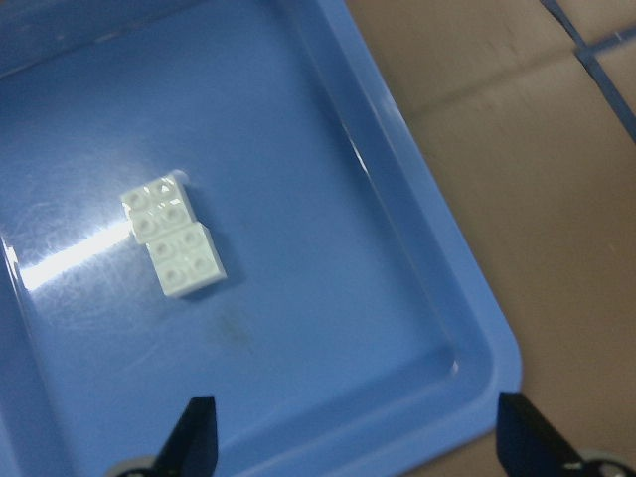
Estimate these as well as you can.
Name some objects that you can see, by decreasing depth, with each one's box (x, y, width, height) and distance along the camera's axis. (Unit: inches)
blue plastic tray: [0, 0, 521, 477]; 10.4 in
white toy brick: [121, 175, 75, 69]; 10.1 in
white toy brick: [146, 223, 81, 75]; 9.9 in

